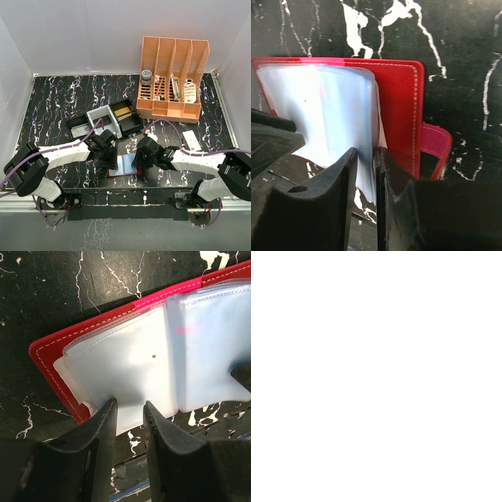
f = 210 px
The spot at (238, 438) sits 28 cm from the camera.
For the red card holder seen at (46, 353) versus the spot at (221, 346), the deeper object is the spot at (221, 346).
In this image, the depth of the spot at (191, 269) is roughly 11 cm.
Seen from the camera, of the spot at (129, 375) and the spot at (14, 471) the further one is the spot at (129, 375).
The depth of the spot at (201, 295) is 11 cm.
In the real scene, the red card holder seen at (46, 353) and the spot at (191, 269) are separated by 9 cm, point to point.
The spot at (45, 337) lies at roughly 11 cm from the camera.
